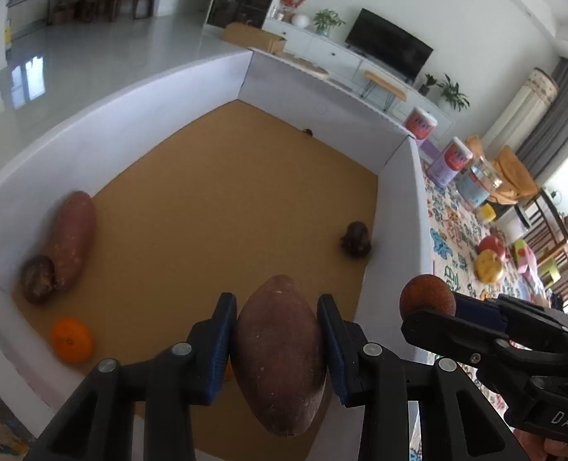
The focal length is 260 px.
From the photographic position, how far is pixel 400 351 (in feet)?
0.461

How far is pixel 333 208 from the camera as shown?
31.9 cm

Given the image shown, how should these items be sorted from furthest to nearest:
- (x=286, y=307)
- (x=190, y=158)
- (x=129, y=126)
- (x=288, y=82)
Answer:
(x=288, y=82)
(x=190, y=158)
(x=129, y=126)
(x=286, y=307)

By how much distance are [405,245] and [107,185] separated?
29.7cm

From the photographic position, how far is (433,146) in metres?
2.384

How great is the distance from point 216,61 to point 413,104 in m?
2.711

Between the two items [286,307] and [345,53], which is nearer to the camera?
[286,307]

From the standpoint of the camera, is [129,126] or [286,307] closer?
[286,307]

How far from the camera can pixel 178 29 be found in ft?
7.319

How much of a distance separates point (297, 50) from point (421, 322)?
118.15 inches

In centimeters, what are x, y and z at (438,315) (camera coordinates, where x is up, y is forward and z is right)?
(-3.3, 8.5, 6.2)

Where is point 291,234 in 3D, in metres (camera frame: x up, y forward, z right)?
(-0.004, 0.269, 0.008)

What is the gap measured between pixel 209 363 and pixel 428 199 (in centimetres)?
52.1

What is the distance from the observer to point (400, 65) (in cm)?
211.3

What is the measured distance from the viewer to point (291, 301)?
0.101 m

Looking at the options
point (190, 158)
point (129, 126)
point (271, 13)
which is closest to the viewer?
point (129, 126)

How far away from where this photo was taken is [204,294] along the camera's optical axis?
0.198m

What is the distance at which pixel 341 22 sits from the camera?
2.030 meters

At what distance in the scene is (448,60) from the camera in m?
1.848

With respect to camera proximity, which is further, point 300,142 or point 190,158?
point 300,142

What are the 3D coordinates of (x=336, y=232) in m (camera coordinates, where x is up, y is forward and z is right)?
(-0.002, 0.296, 0.061)

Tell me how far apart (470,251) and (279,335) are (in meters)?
0.511

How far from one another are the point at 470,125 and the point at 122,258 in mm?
3242
